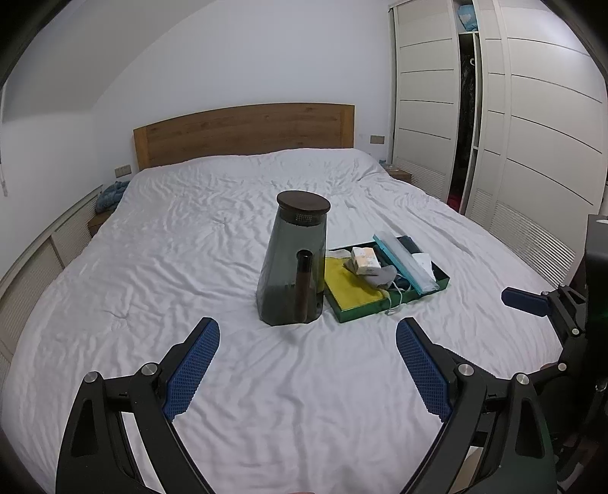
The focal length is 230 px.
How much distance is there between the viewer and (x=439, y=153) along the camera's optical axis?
146.6cm

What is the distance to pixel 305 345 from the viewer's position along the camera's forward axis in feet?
1.207

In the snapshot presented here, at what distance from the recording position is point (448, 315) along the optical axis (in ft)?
1.336

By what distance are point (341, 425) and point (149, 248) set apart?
27.47 inches

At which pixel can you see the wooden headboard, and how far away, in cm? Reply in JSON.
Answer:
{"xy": [243, 129], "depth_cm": 147.8}

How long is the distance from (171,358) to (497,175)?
5.605 ft

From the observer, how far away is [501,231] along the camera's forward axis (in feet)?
3.659

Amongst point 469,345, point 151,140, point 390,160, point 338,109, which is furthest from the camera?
point 390,160

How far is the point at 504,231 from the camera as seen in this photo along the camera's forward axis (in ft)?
3.604

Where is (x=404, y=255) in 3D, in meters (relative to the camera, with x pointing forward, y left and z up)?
(0.525, -0.232, 0.007)

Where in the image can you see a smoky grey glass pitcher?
[291, 262]

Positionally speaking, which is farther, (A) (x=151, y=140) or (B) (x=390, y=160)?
(B) (x=390, y=160)

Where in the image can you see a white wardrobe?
[532, 133]

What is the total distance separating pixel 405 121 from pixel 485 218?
1.097 meters

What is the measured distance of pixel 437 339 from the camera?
1.182 ft

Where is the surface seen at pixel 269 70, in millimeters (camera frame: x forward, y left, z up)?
(1333, 275, 1412)

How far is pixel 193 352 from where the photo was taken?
89 mm

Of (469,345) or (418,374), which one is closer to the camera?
(418,374)

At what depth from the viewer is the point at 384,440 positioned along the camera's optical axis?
227 mm

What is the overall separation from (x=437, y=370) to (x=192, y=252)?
25.31 inches
